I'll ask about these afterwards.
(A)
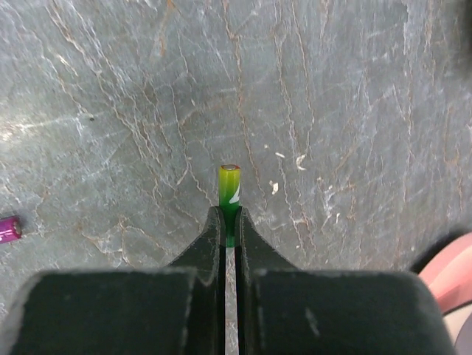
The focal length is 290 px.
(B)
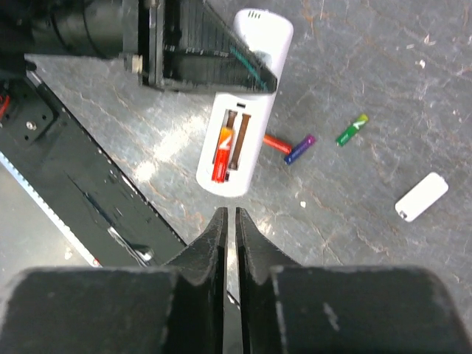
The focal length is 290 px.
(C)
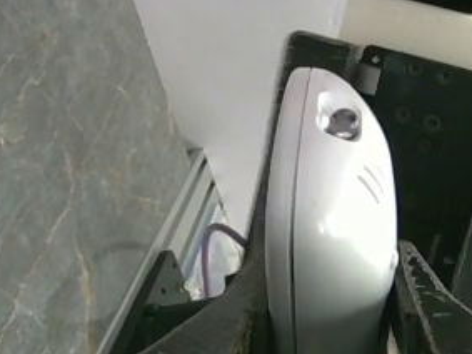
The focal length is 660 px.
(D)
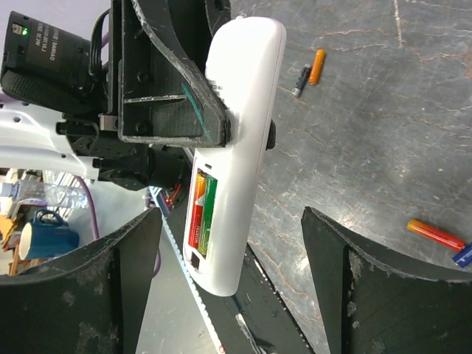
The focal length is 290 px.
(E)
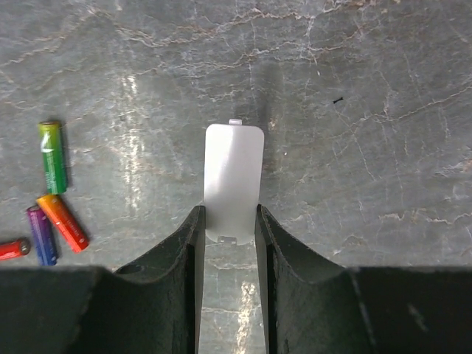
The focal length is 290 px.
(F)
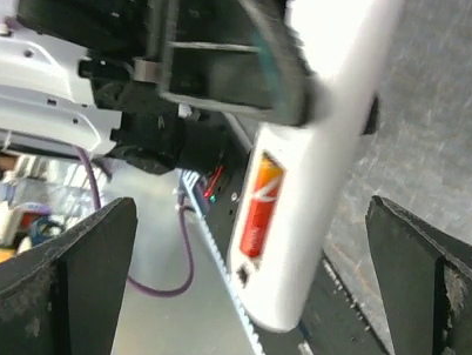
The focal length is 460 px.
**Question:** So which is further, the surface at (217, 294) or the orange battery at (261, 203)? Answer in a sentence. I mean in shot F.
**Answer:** My answer is the surface at (217, 294).

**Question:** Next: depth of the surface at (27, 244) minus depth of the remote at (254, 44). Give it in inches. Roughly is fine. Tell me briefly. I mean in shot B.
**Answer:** Looks like 8 inches.

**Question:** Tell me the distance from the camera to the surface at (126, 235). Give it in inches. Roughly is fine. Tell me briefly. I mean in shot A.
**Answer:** Around 6 inches.

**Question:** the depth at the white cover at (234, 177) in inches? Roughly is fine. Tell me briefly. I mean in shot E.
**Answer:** Maybe 6 inches.

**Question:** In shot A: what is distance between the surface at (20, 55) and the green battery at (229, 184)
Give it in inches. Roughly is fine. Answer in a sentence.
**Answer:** My estimate is 4 inches.

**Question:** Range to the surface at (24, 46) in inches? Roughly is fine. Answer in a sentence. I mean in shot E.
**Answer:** It's 6 inches away.

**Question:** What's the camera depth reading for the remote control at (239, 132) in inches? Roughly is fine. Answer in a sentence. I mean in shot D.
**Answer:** It's about 5 inches away.

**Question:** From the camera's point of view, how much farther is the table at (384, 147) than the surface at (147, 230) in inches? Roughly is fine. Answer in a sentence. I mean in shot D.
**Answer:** The table at (384, 147) is farther by 7 inches.

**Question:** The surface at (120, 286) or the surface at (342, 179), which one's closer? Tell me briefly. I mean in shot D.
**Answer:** Looks like the surface at (120, 286).

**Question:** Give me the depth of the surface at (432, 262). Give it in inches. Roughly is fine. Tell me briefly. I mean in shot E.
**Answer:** About 8 inches.

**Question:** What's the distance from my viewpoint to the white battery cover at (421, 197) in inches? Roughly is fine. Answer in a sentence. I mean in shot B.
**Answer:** That's 13 inches.

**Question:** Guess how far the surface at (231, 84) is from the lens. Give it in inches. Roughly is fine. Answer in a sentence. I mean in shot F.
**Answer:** I'd estimate 7 inches.

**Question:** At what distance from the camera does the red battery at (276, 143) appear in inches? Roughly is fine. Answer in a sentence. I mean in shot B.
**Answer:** It's 13 inches away.

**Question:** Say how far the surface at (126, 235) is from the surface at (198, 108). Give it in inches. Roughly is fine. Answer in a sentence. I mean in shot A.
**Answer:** I'd say 3 inches.

